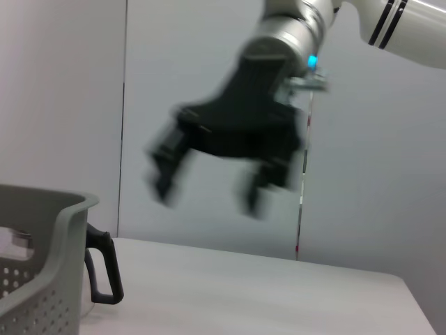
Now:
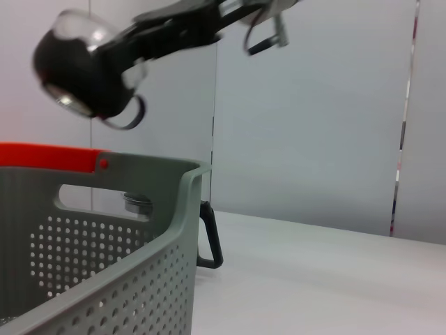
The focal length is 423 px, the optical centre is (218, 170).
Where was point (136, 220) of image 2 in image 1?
[15, 259]
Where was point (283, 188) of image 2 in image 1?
[194, 214]
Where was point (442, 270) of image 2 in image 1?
[340, 293]
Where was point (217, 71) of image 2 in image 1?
[127, 94]
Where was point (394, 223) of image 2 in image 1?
[298, 248]
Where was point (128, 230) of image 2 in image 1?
[5, 270]
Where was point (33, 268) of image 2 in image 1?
out of view
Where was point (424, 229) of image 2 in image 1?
[325, 253]
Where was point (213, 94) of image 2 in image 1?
[122, 117]
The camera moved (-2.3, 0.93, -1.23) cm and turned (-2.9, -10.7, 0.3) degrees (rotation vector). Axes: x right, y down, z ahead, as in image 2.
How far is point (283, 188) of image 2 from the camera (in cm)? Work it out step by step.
In image 1: (194, 214)
Lens distortion: small
With the camera's turn undone = (194, 214) rotated by (2.9, 10.7, -0.3) degrees = (273, 193)
Parallax in x = 273 - 283 = -10 px
Pixels from centre = 273 - 218 = 55 px
Depth = (focal length * move right - pixels from centre * move ahead) / parallax = (423 * (-2.3) - 55 * (-1.23)) / (-10) = (-972.9 - (-67.65)) / (-10) = -905.25 / (-10) = 90.5 cm
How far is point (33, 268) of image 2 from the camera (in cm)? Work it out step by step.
In image 1: out of view, so can't triangulate
Estimated depth ≈ 44.5 cm
